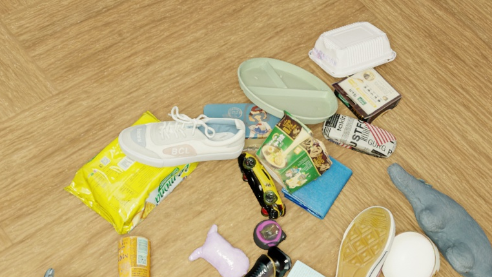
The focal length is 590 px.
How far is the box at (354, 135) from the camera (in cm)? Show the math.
Endpoints: (323, 123), (395, 148)
Real span ≈ 16.4 cm
Span in pixels = √((395 − 323)² + (148 − 123)²) = 76 px
Distance from the camera = focal length × real span / span in pixels = 590 × 16.4 / 76 = 127.3 cm
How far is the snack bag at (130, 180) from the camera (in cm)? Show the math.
Endpoints: (121, 234), (193, 163)
Real span ≈ 19.9 cm
Span in pixels = √((193 − 121)² + (234 − 163)²) = 101 px
Distance from the camera = focal length × real span / span in pixels = 590 × 19.9 / 101 = 116.2 cm
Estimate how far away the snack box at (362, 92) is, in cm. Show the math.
Endpoints: (332, 85), (401, 98)
Real span ≈ 15.8 cm
Span in pixels = √((401 − 332)² + (98 − 85)²) = 70 px
Distance from the camera = focal length × real span / span in pixels = 590 × 15.8 / 70 = 133.2 cm
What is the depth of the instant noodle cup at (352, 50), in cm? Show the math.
Endpoints: (311, 59), (386, 35)
Real span ≈ 18.2 cm
Span in pixels = √((386 − 311)² + (59 − 35)²) = 79 px
Distance from the camera = focal length × real span / span in pixels = 590 × 18.2 / 79 = 135.9 cm
